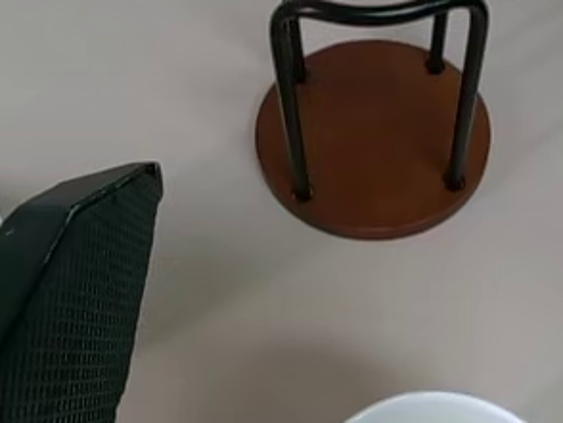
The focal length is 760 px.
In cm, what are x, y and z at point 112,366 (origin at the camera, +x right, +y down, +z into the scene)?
(-1.9, 1.7, 8.8)

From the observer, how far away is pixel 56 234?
0.074 meters

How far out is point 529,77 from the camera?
34.2 cm

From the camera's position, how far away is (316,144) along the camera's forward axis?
329mm

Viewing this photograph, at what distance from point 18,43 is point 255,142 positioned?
14.5cm

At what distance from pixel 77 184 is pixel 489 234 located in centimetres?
24.2

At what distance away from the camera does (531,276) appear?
29.7 centimetres

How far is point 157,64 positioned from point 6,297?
314 mm

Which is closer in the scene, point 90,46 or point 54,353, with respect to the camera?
point 54,353

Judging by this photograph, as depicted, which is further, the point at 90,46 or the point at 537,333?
the point at 90,46

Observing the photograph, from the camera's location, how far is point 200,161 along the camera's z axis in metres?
0.339

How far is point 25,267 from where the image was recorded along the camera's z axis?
71 mm

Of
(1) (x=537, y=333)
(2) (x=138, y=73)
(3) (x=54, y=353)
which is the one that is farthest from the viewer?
(2) (x=138, y=73)

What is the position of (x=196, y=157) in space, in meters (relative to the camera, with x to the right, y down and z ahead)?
(-0.037, -0.024, 0.340)

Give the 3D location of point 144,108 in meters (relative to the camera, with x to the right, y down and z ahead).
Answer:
(-0.064, -0.049, 0.357)

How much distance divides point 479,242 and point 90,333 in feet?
0.811

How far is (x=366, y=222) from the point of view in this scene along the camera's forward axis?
0.306 m

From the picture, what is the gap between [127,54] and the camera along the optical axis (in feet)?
1.228

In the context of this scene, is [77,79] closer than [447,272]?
No

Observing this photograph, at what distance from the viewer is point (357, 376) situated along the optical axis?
0.286 m

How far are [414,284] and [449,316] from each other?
1.8 cm

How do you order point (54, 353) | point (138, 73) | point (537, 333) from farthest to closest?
point (138, 73)
point (537, 333)
point (54, 353)

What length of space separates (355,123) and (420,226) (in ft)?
0.188
